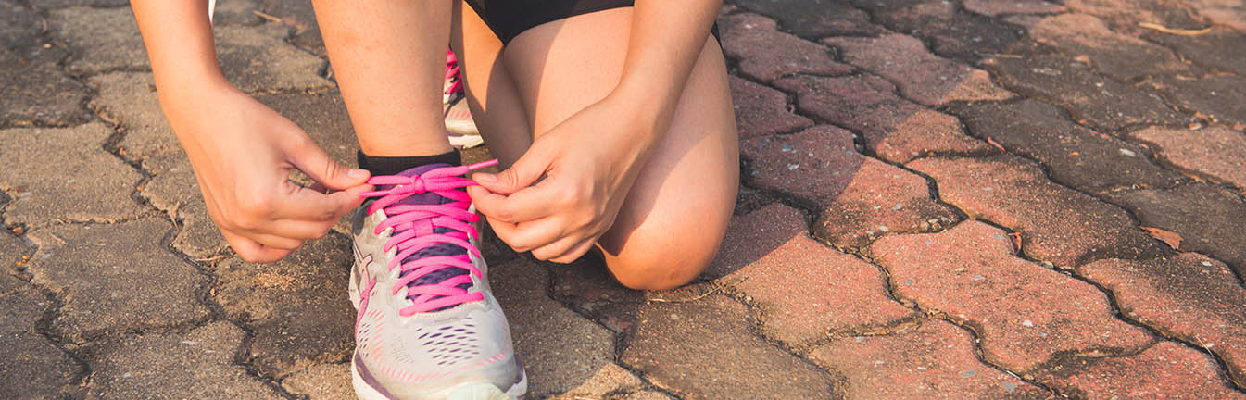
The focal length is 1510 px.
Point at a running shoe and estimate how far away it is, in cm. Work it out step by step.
Pixel: (458, 107)
Edge pixels: (446, 50), (466, 147)
Apparent size = sqrt((466 - 446)^2 + (147 - 50)^2) = 99 px
Physical size ≈ 8.5 cm
Distance from the camera = focal length * physical size / apparent size = 1510 * 8.5 / 99 = 129.6 cm
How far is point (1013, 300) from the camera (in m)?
1.07
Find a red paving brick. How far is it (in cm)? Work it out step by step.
Pixel: (1002, 295)
Edge pixels: (874, 243), (1139, 348)
Apparent size = sqrt((1139 - 874)^2 + (348 - 243)^2) = 285 px
Physical size ≈ 20.3 cm
Distance from the camera = focal length * physical size / apparent size = 1510 * 20.3 / 285 = 107.6 cm
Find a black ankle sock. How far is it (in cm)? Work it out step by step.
Pixel: (405, 162)
Edge pixels: (359, 166), (461, 158)
Apparent size = sqrt((461 - 359)^2 + (166 - 158)^2) = 102 px
Physical size ≈ 6.8 cm
Distance from the camera = focal length * physical size / apparent size = 1510 * 6.8 / 102 = 100.7 cm
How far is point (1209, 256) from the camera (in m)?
1.15
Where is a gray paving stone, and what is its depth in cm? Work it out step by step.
Pixel: (1038, 211)
Edge pixels: (916, 161), (1163, 253)
Apparent size = sqrt((1163 - 916)^2 + (253 - 161)^2) = 264 px
Physical size ≈ 20.8 cm
Distance from the camera = focal length * physical size / apparent size = 1510 * 20.8 / 264 = 119.0 cm
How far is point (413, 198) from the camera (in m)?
0.98
